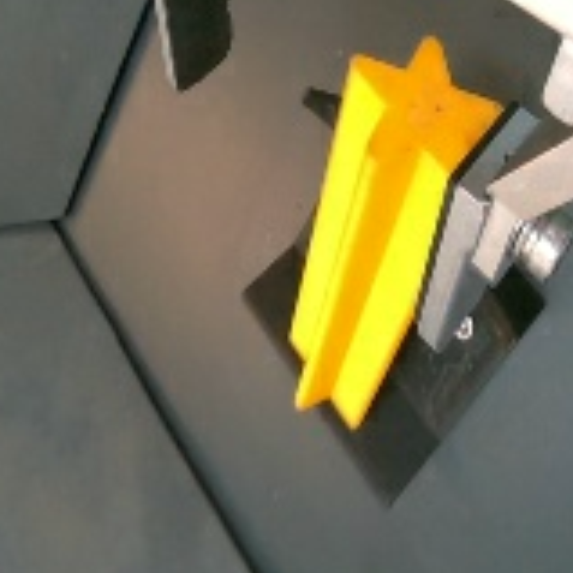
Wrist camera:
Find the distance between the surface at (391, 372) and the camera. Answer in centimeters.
roughly 31.4 cm
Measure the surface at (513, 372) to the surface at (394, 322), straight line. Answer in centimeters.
roughly 9.5 cm
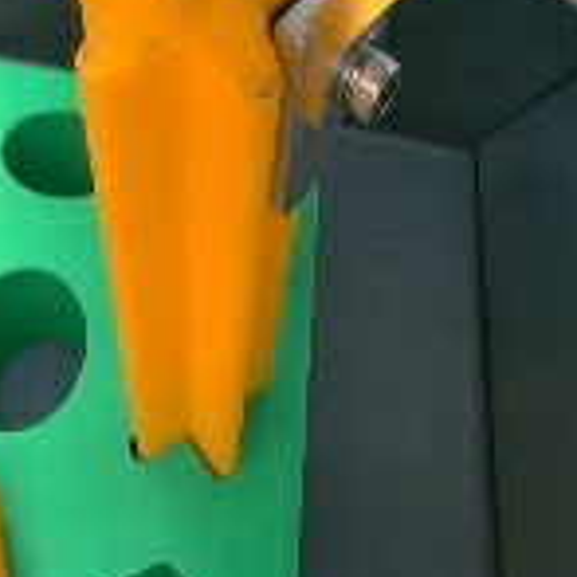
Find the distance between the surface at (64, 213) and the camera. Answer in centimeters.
roughly 25.2 cm
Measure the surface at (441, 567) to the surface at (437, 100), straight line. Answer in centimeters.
roughly 18.2 cm
